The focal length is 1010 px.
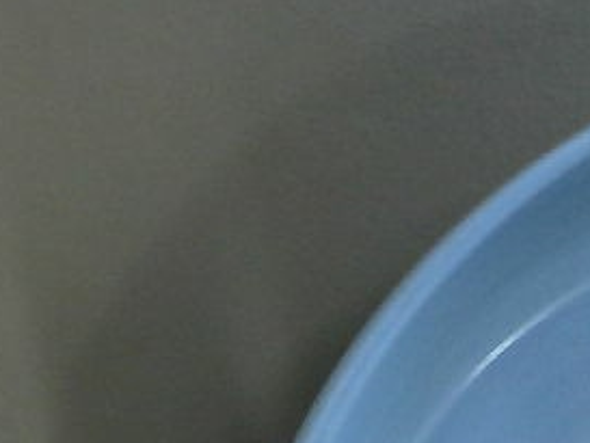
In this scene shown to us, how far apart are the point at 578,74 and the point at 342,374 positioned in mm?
61

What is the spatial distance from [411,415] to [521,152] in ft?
0.150

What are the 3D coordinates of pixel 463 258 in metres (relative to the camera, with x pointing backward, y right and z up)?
(-0.157, 0.025, -0.006)

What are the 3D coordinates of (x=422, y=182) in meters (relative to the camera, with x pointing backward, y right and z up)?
(-0.162, 0.020, 0.006)

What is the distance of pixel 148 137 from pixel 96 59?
0.014 meters

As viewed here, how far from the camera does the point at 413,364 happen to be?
15.7 cm

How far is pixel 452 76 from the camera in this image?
16.2 cm

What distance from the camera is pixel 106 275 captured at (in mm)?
147

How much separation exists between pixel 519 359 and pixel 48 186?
0.254ft

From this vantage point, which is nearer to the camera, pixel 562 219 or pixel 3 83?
pixel 3 83

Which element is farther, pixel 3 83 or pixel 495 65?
pixel 495 65

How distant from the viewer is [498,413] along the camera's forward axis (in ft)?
0.527

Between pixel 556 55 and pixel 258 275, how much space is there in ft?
0.195

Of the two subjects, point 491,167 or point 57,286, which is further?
point 491,167

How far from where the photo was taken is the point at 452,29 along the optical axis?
0.162m

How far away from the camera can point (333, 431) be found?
0.508 ft

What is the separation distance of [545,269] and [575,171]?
0.051 feet

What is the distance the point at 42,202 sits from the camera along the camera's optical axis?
14.3 cm

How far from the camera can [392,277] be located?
0.532 ft

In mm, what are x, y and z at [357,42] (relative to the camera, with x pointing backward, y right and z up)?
(-157, 9, 27)

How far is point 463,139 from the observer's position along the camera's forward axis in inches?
6.45
